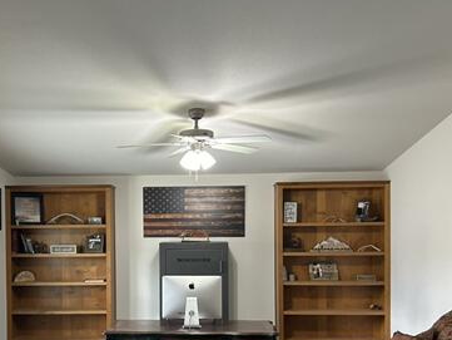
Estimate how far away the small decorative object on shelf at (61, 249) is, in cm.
652.3
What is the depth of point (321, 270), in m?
6.45
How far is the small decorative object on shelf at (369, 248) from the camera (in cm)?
642.2
